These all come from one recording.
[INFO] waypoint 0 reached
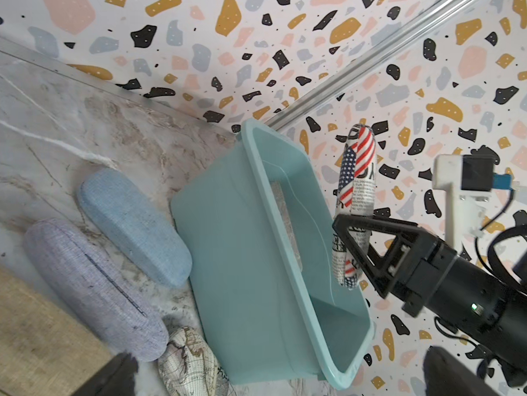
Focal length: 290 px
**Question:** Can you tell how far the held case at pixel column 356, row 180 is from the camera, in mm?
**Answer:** 288 millimetres

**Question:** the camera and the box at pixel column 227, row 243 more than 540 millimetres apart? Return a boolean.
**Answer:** false

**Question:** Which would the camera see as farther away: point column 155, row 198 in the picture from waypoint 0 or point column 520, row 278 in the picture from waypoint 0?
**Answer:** point column 155, row 198 in the picture from waypoint 0

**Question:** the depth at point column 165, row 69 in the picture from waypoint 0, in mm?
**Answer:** 493 millimetres

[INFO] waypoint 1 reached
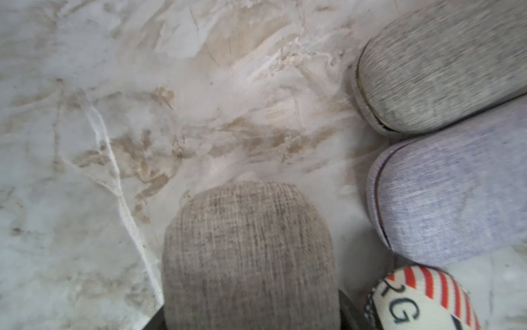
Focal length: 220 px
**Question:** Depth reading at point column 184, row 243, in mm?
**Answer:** 61 millimetres

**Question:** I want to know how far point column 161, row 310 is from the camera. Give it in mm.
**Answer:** 77 millimetres

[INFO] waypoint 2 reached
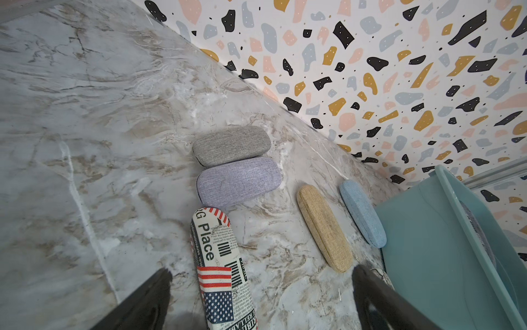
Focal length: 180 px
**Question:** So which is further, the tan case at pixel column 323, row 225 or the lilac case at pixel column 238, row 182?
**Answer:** the tan case

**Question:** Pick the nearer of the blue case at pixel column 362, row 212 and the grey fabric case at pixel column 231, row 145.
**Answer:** the grey fabric case

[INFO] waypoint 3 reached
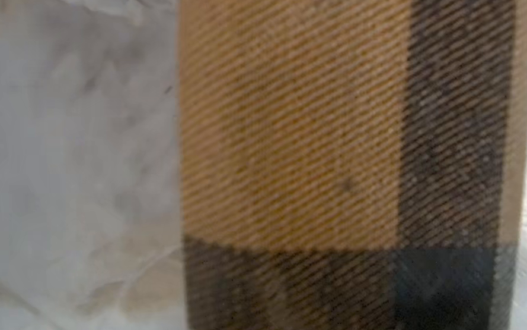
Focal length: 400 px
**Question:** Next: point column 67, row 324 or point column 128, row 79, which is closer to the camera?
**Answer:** point column 128, row 79

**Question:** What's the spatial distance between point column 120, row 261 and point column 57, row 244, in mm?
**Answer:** 18 millimetres

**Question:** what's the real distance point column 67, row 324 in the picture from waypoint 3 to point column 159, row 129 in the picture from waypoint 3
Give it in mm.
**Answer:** 61 millimetres

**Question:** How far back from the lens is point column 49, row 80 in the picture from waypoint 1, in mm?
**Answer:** 125 millimetres

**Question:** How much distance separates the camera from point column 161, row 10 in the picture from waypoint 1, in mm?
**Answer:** 137 millimetres

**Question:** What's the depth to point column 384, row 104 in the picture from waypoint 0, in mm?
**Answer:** 659 millimetres

